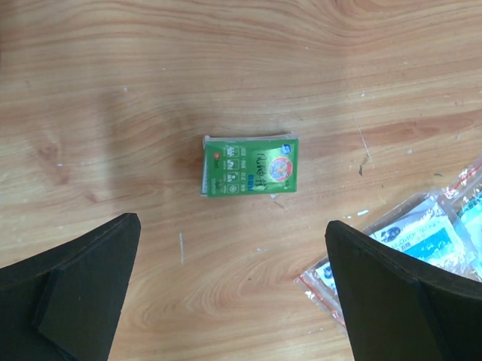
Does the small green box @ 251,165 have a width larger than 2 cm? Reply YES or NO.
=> YES
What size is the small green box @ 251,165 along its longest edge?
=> approx. 5.8 cm
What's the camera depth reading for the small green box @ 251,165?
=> approx. 19.2 cm
